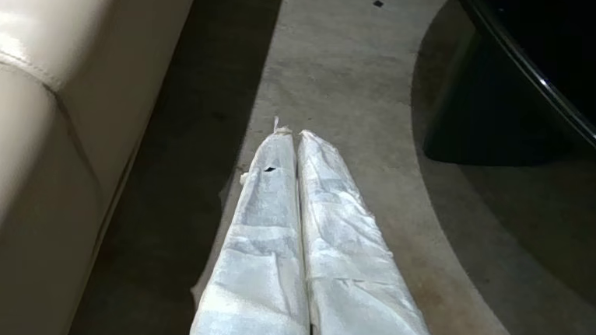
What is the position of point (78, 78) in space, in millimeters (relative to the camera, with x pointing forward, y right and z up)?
(363, -166, 67)

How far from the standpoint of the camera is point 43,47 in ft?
1.124

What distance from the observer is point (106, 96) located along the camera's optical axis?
0.437 metres

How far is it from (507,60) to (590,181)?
1.964ft

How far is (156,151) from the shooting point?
78.3 cm

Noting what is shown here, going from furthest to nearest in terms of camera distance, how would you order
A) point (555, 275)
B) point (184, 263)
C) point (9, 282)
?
point (555, 275) → point (184, 263) → point (9, 282)

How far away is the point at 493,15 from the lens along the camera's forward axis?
0.413m

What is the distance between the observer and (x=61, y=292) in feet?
1.409

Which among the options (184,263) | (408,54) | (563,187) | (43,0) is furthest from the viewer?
(408,54)

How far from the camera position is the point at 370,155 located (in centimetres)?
84.9

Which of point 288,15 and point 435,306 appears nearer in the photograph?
point 435,306

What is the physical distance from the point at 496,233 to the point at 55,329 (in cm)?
65.3

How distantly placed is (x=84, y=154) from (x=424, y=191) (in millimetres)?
569

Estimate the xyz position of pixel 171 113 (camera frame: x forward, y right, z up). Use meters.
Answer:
(0.823, -0.213, 0.089)

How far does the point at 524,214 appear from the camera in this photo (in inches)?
33.24

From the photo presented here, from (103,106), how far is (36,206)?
12.9cm

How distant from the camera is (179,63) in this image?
0.875m

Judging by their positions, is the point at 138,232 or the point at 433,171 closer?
the point at 138,232

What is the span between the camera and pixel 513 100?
2.234ft

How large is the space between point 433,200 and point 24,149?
651 millimetres

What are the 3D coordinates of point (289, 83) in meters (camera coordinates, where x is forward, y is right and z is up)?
(0.894, -0.018, 0.147)

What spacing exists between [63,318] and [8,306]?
0.142m

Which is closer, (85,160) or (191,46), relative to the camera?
(85,160)
